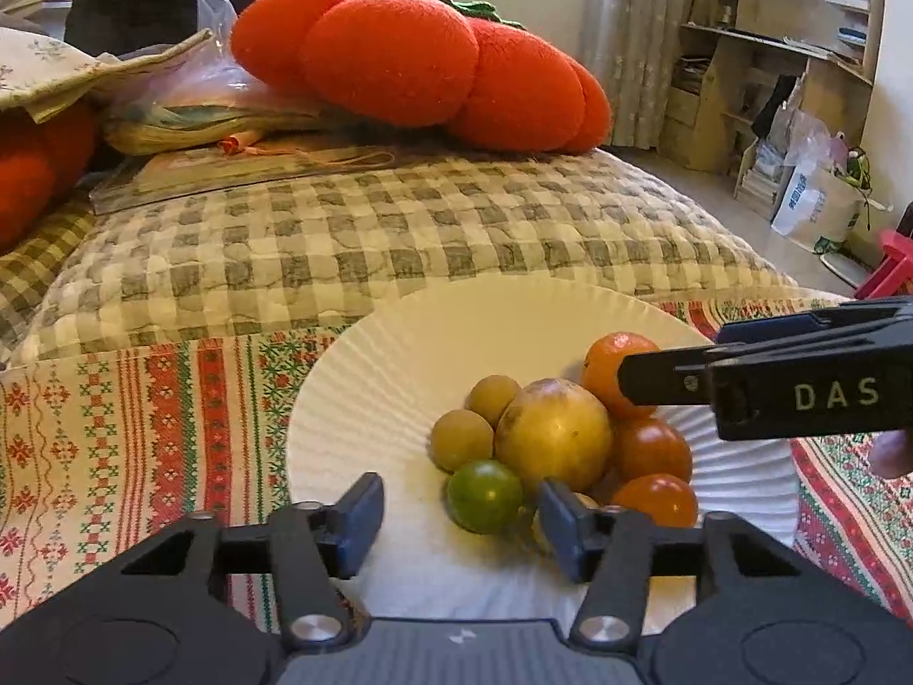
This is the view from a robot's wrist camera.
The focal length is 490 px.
Of the two objects, the green fruit @ (484, 491) and the big yellow fruit @ (554, 432), the one with the shorter real length is the green fruit.
Which way the big yellow fruit @ (554, 432) moves to reach the white plate @ (368, 405), left or right in the image: left.
The move from the green fruit @ (484, 491) to the white plate @ (368, 405) in camera left/right, up/down and forward/back is 49 millimeters left, 30 millimeters up and 32 millimeters forward.
